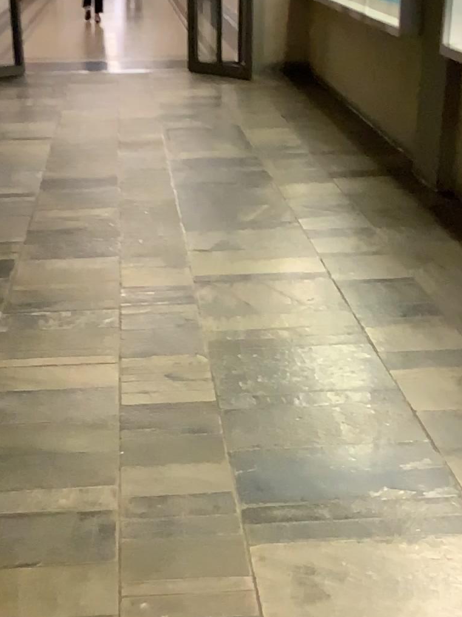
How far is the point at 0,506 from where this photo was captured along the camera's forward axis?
2.45 metres

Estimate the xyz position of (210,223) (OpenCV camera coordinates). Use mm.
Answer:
(-100, -407, 4607)

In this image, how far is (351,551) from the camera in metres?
2.29

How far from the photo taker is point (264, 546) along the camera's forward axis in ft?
7.57

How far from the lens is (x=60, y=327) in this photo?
3.49 metres

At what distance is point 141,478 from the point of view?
2.57m

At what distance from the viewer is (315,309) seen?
3.65 m

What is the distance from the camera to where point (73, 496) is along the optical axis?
249 cm

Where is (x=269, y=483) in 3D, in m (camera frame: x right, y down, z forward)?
(0.10, 0.46, 2.57)

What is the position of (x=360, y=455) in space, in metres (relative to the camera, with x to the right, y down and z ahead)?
(0.36, 0.41, 2.70)

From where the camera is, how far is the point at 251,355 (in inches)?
129

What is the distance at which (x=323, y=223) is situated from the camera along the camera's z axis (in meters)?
4.64
